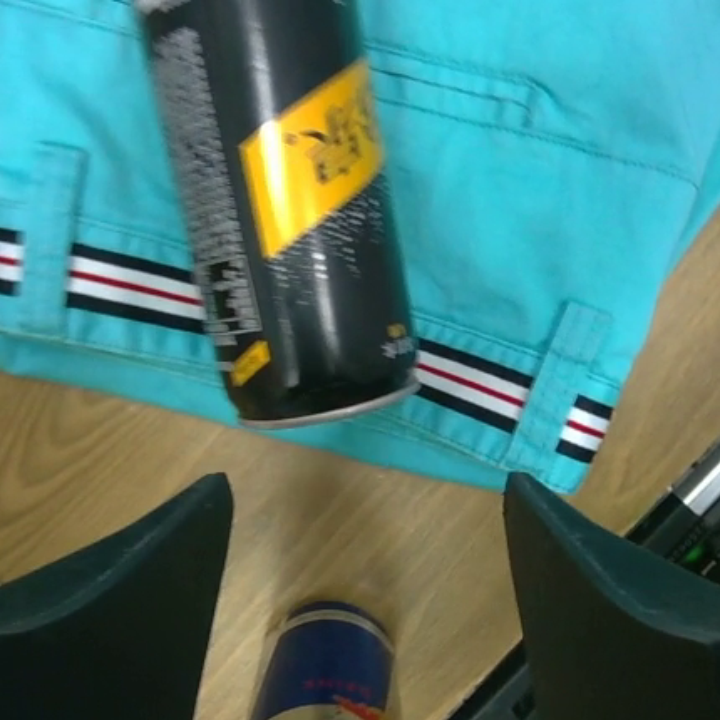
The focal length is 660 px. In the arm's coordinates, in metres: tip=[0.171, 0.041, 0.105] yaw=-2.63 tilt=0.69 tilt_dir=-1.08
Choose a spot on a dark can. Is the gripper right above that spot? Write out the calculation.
Dark can: pixel (263, 79)
Going straight down, the gripper lands at: (371, 425)
Offset right in the image ≈ -0.021 m
Offset up in the image ≈ 0.093 m
Image right, in the arm's axes = (cos(yaw), sin(yaw)) = (cos(-2.63), sin(-2.63)) = (-0.872, -0.490)
Image up, in the arm's axes = (-sin(yaw), cos(yaw)) = (0.490, -0.872)
Move = offset right * image right + offset up * image up = -0.021 * (-0.872, -0.490) + 0.093 * (0.490, -0.872) = (0.064, -0.071) m
New position = tip + move = (0.171, 0.041) + (0.064, -0.071) = (0.235, -0.030) m
Length of the move = sqrt(0.064^2 + (-0.071)^2) = 0.096 m
Lined up (within 0.02 m)? 0.096 >= 0.02, so no
